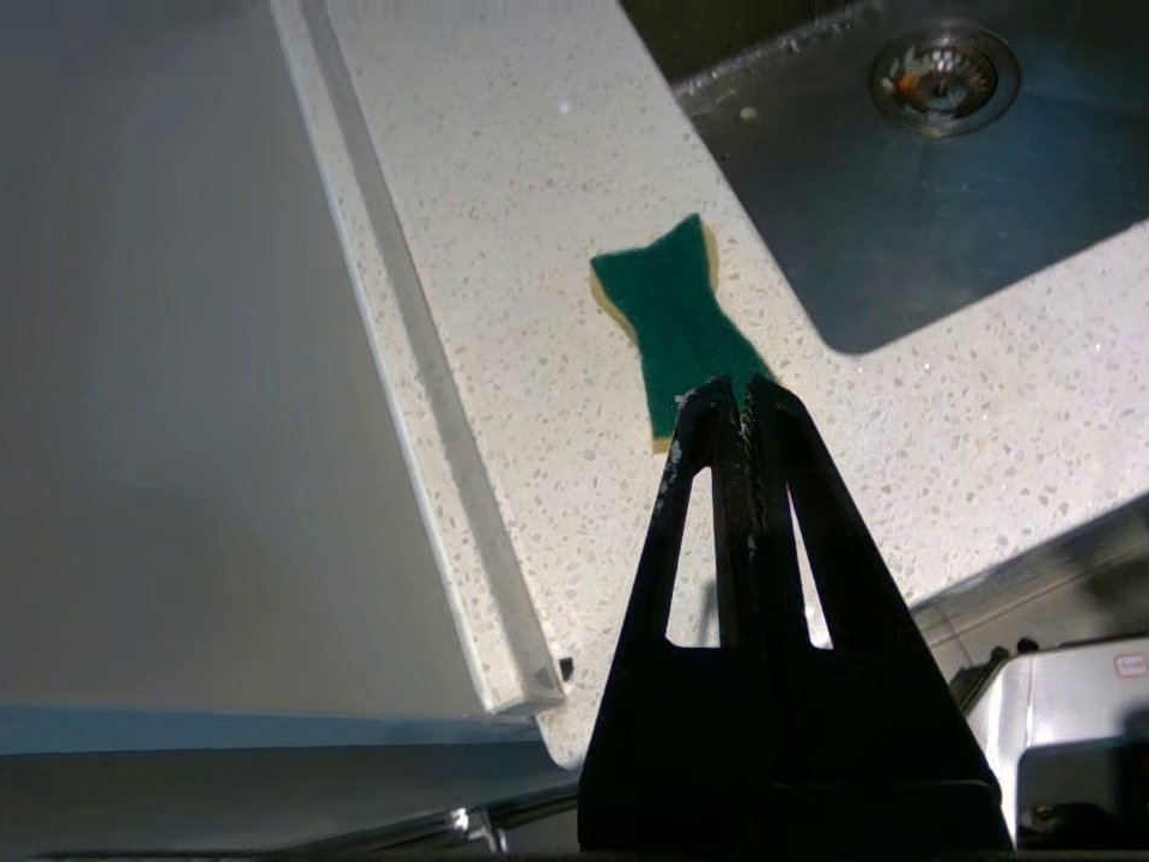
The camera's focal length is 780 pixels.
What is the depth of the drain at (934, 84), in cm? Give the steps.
True size ~ 11.7 cm
Endpoints: (877, 104), (1014, 58)
Apparent size = sqrt((1014 - 877)**2 + (104 - 58)**2) = 145 px
Depth = focal length * true size / apparent size = 780 * 11.7 / 145 = 62.9 cm
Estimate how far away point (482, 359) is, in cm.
36.0
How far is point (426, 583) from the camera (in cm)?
26.4
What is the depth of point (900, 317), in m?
0.572
